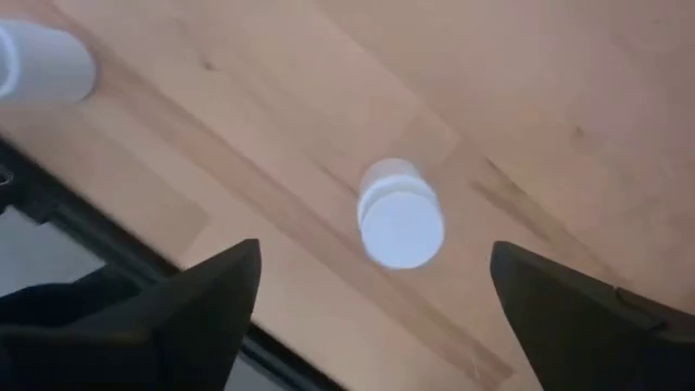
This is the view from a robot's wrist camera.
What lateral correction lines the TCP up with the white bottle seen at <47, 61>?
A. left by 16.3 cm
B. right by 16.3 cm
A
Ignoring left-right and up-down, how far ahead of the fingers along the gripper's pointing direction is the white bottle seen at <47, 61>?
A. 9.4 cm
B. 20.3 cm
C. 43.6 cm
A
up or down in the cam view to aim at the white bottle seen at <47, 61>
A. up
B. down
A
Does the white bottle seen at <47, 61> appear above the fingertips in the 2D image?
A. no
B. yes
B
